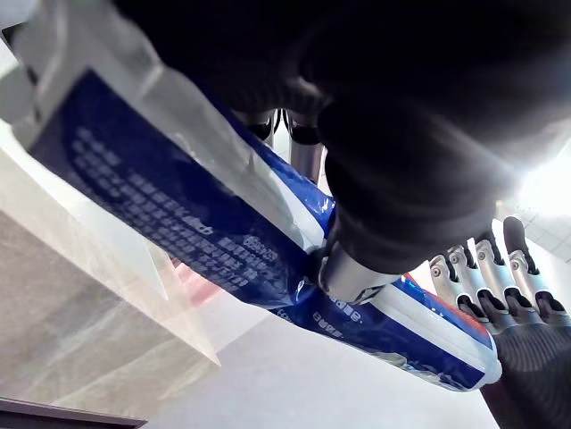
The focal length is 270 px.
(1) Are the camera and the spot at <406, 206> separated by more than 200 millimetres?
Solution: no
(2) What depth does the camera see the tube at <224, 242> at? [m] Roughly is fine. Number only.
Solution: 0.09
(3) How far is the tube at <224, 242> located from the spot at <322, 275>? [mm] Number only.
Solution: 37
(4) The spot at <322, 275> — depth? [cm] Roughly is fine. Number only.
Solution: 10
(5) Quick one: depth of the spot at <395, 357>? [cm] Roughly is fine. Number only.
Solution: 12
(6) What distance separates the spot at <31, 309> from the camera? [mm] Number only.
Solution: 230
